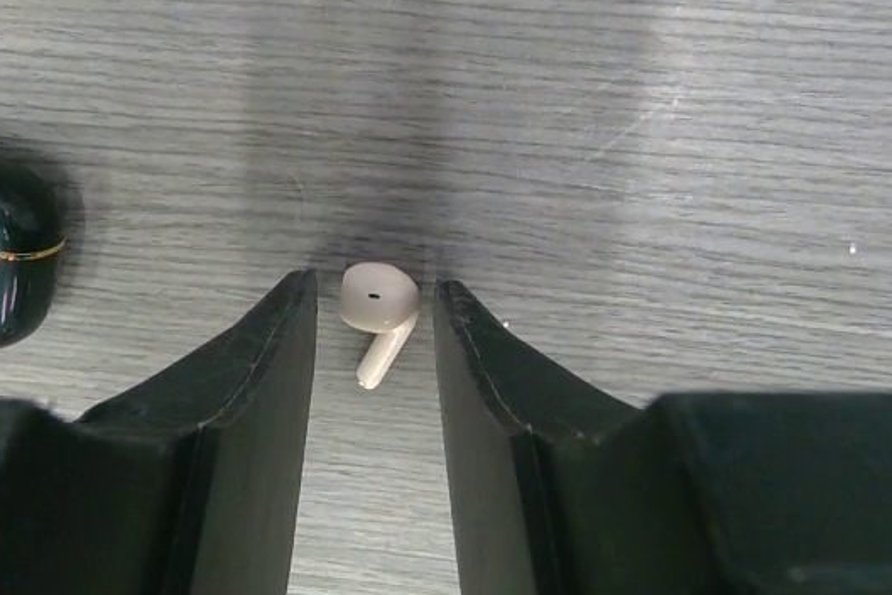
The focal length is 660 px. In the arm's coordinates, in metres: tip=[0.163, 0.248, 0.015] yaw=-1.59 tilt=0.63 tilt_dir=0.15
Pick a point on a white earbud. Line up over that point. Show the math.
White earbud: at (379, 294)
Where the gripper would land: (371, 298)
Offset right in the picture ≈ 0.003 m
Offset up in the picture ≈ 0.005 m
Picture right, in the arm's axes = (cos(yaw), sin(yaw)) = (cos(-1.59), sin(-1.59)) = (-0.019, -1.000)
Picture up, in the arm's axes = (-sin(yaw), cos(yaw)) = (1.000, -0.019)
Move = offset right × picture right + offset up × picture up = 0.003 × (-0.019, -1.000) + 0.005 × (1.000, -0.019) = (0.005, -0.003) m
New position = tip + move = (0.163, 0.248) + (0.005, -0.003) = (0.168, 0.245) m
Distance to move = √(0.005² + (-0.003)²) = 0.006 m
Already lined up (within 0.02 m)? 0.006 < 0.02, so yes
